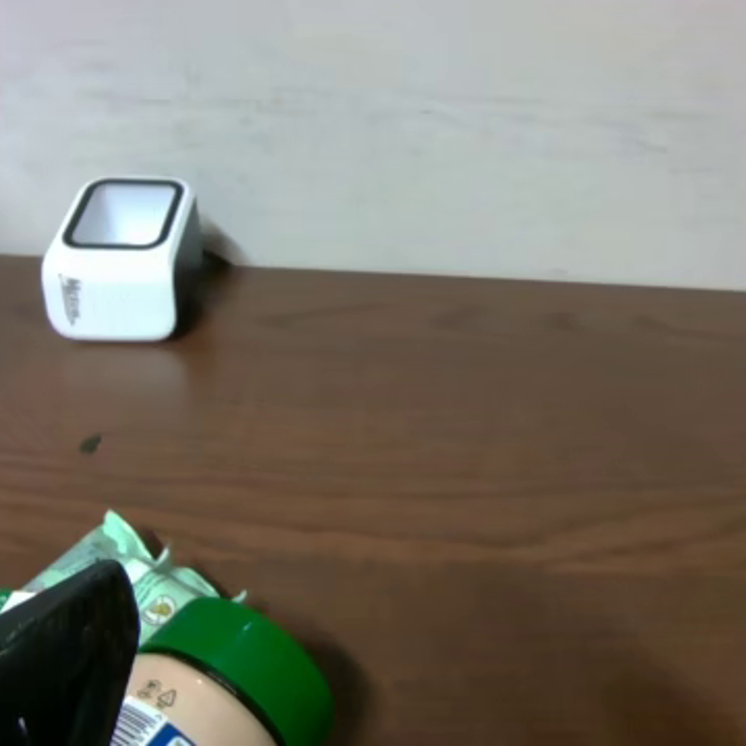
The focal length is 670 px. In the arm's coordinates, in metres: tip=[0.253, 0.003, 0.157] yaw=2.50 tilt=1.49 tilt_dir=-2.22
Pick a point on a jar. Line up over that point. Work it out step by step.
Jar: at (231, 684)
Spot straight below the gripper: below the picture
Error right in the picture: about -0.063 m
Error up in the picture: about 0.060 m
Picture right, in the arm's axes = (cos(yaw), sin(yaw)) = (cos(2.50), sin(2.50)) = (-0.801, 0.598)
Picture up, in the arm's axes = (-sin(yaw), cos(yaw)) = (-0.598, -0.801)
Move = error right * picture right + error up * picture up = -0.063 * (-0.801, 0.598) + 0.060 * (-0.598, -0.801) = (0.015, -0.086) m
Target = tip + move = (0.253, 0.003) + (0.015, -0.086) = (0.268, -0.083) m
Distance to move = sqrt(0.015^2 + (-0.086)^2) = 0.087 m
Lined up before the move (within 0.02 m)? 0.087 >= 0.02, so no
